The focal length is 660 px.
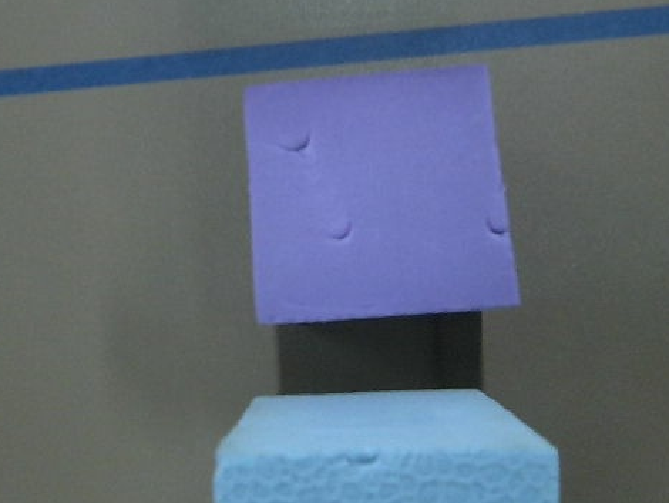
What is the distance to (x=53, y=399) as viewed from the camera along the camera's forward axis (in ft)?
0.72

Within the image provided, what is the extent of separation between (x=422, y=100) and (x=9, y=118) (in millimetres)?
155

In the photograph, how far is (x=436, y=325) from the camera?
0.699ft

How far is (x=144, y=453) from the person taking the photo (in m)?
0.21

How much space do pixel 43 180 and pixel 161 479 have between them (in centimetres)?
10.9

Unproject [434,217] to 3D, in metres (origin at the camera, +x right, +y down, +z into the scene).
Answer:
(0.023, -0.008, 0.154)

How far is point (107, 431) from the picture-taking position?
21.6 cm

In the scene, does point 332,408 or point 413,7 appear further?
point 413,7

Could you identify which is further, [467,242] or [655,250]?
[655,250]

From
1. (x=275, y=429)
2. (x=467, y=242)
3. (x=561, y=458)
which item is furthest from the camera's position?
(x=561, y=458)

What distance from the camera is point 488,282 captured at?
5.96 inches

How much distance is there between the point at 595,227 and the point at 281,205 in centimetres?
11.2

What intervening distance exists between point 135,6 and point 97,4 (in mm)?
14

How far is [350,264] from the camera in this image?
0.15 metres

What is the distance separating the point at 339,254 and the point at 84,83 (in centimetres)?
13.1

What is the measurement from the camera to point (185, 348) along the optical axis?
217mm

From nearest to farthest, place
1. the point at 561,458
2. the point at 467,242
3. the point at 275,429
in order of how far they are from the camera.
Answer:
the point at 275,429
the point at 467,242
the point at 561,458

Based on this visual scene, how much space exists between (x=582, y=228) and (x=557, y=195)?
0.01 m

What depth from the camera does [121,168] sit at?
0.23 metres

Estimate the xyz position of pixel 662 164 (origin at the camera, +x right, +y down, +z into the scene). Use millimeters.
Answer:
(107, -28, 214)

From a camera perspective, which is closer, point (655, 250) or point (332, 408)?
point (332, 408)

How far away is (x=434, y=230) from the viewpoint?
15.4cm

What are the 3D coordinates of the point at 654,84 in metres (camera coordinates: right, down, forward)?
(0.106, -0.055, 0.217)
